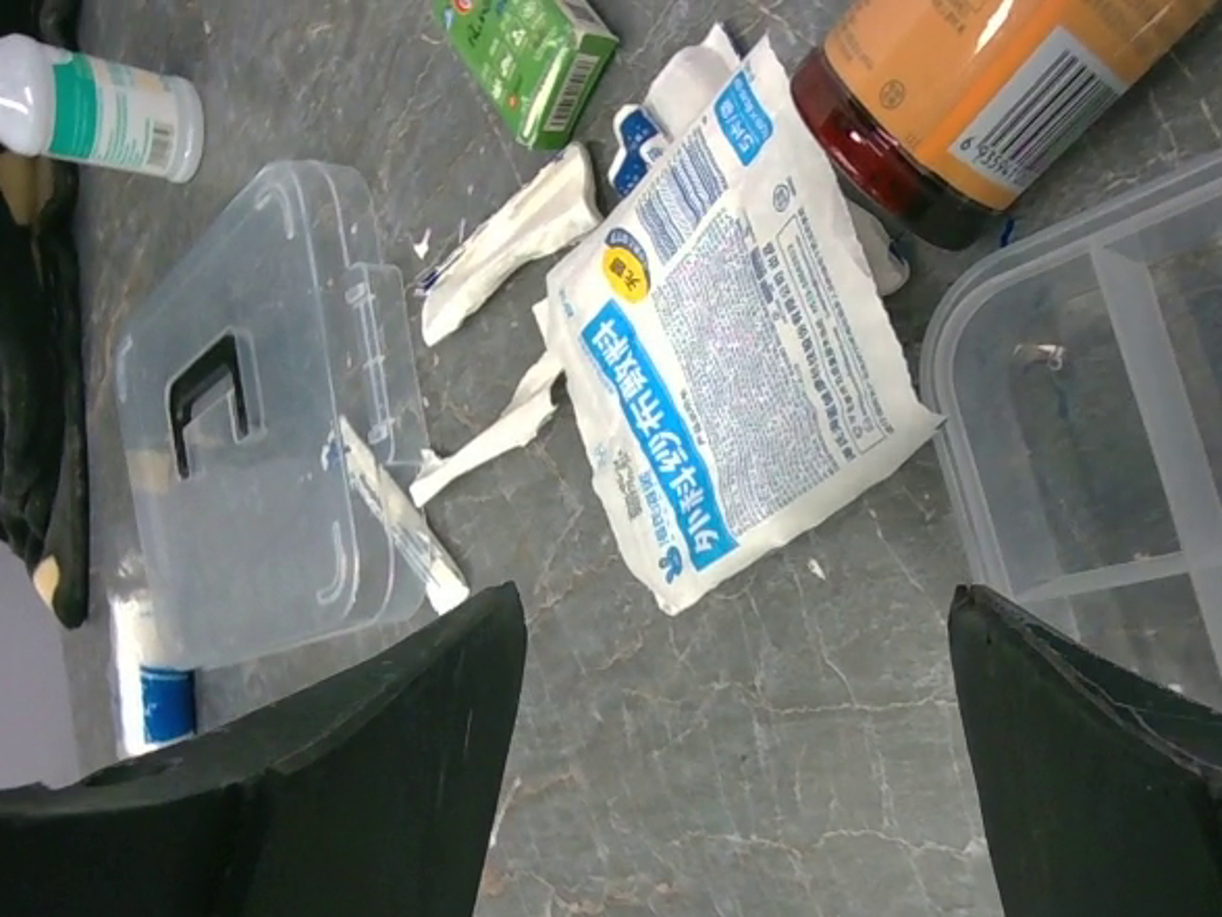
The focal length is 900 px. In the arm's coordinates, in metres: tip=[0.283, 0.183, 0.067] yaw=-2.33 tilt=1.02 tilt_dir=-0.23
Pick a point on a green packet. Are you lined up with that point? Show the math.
Green packet: at (530, 42)
Spot straight below the gripper: (907, 566)
Offset right in the image ≈ -0.095 m
Offset up in the image ≈ 0.129 m
Image right, in the arm's axes = (cos(yaw), sin(yaw)) = (cos(-2.33), sin(-2.33)) = (-0.688, -0.725)
Image up, in the arm's axes = (-sin(yaw), cos(yaw)) = (0.725, -0.688)
Move = offset right × image right + offset up × image up = -0.095 × (-0.688, -0.725) + 0.129 × (0.725, -0.688) = (0.159, -0.020) m
New position = tip + move = (0.283, 0.183) + (0.159, -0.020) = (0.442, 0.163) m
Length of the move = √(0.159² + (-0.020)²) = 0.160 m
Lined up (within 0.02 m)? 0.160 ≥ 0.02, so no
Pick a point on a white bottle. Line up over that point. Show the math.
White bottle: at (65, 105)
Spot straight below the gripper: (907, 566)
Offset right in the image ≈ -0.349 m
Offset up in the image ≈ 0.164 m
Image right, in the arm's axes = (cos(yaw), sin(yaw)) = (cos(-2.33), sin(-2.33)) = (-0.688, -0.725)
Image up, in the arm's axes = (-sin(yaw), cos(yaw)) = (0.725, -0.688)
Move = offset right × image right + offset up × image up = -0.349 × (-0.688, -0.725) + 0.164 × (0.725, -0.688) = (0.359, 0.140) m
New position = tip + move = (0.283, 0.183) + (0.359, 0.140) = (0.642, 0.323) m
Length of the move = √(0.359² + 0.140²) = 0.385 m
Lined up already (within 0.02 m)? 0.385 ≥ 0.02, so no
